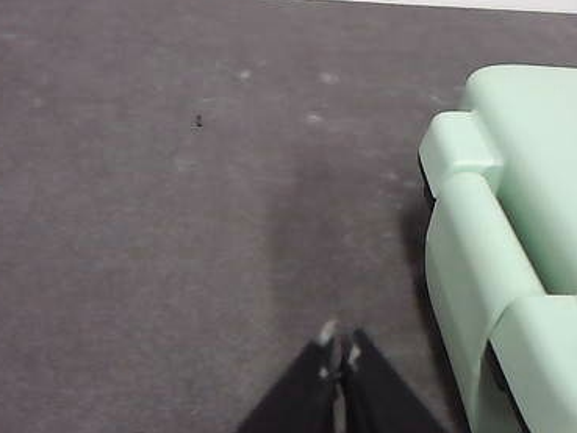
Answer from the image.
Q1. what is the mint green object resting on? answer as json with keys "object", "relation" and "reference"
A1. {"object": "mint green object", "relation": "on", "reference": "dark grey surface"}

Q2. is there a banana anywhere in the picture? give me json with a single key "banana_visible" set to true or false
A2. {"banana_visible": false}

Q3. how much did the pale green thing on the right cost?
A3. i can't tell its price from a photo.

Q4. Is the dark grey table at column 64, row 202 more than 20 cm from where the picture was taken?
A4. Yes.

